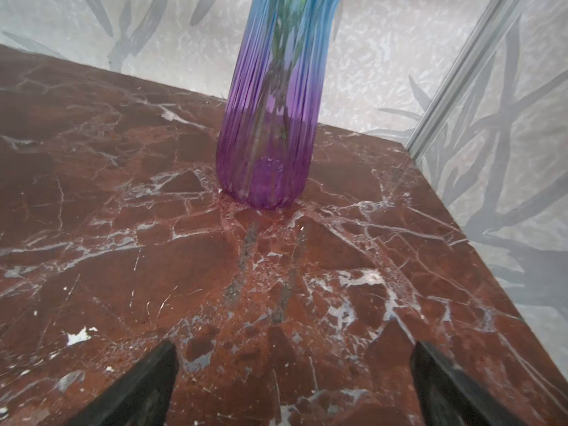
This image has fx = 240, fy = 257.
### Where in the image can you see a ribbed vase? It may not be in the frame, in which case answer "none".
(269, 140)

